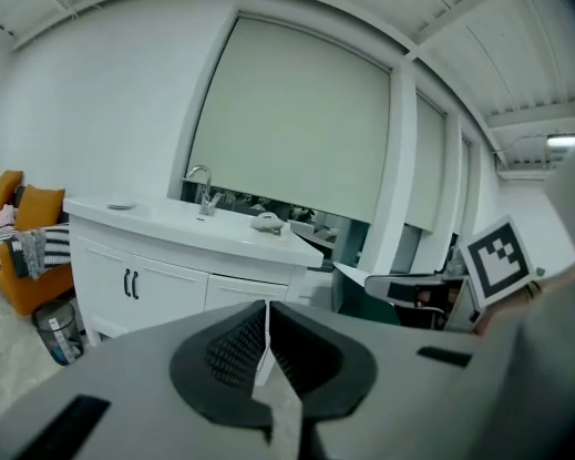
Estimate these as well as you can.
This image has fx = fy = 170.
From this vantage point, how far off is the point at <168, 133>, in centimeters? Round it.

77 cm

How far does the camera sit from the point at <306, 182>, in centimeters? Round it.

124 cm

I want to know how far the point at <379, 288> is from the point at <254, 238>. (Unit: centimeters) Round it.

51 cm

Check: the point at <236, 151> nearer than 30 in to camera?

no

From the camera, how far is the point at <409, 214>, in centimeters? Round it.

156 cm

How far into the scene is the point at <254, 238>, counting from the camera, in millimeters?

632 mm

